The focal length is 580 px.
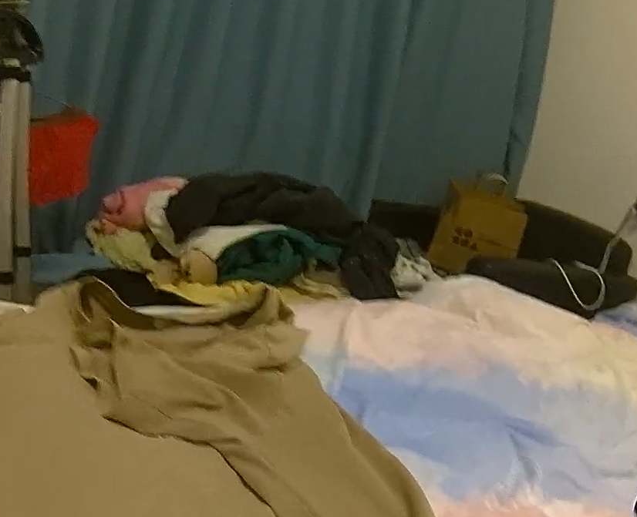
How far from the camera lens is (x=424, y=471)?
0.495 m

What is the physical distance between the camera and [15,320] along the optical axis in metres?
0.515

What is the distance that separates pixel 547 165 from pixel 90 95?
1.618 meters

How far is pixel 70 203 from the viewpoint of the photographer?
1517mm

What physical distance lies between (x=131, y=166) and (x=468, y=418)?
1306 mm

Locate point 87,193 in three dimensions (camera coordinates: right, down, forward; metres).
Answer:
(-0.661, -0.213, 1.576)

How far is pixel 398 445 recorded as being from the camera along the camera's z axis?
526 mm

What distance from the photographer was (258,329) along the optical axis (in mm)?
622

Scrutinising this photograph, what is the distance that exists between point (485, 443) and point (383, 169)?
148.4cm

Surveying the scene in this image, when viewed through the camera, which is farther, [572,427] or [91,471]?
[572,427]

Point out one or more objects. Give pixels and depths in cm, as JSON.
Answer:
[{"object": "tan long-sleeved shirt", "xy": [162, 469], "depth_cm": 38.8}, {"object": "tripod", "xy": [0, 146], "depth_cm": 98.7}]

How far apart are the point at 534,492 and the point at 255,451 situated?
28.1cm

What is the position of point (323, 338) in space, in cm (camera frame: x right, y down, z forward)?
(0.6, 10.0, 71.6)

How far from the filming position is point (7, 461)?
1.115 ft

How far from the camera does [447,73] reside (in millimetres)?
1965

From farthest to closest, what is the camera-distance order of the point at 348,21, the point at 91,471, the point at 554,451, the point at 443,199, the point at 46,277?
the point at 443,199 → the point at 348,21 → the point at 46,277 → the point at 554,451 → the point at 91,471

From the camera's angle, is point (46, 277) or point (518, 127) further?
point (518, 127)

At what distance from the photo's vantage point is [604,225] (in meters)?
1.825
